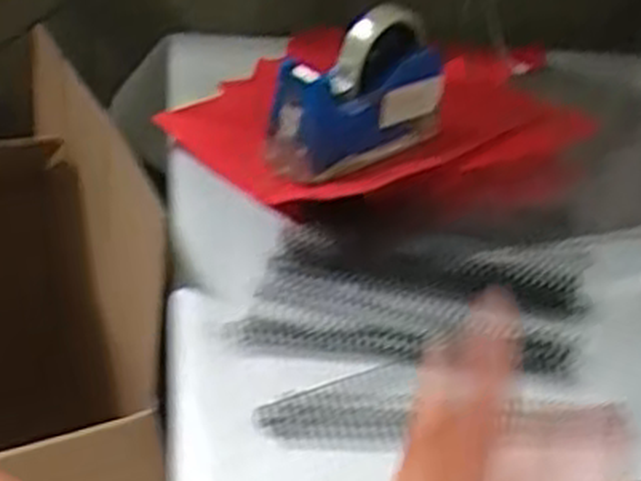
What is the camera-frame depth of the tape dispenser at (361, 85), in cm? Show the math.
Opposite edges: (266, 151), (441, 55)
Actual size parallel to the image plane: about 16.2 cm
Apparent size = sqrt((441 - 266)^2 + (151 - 55)^2) = 200 px
Focal length: about 890 px
Distance from the camera = focal length * actual size / apparent size = 890 * 16.2 / 200 = 72.1 cm
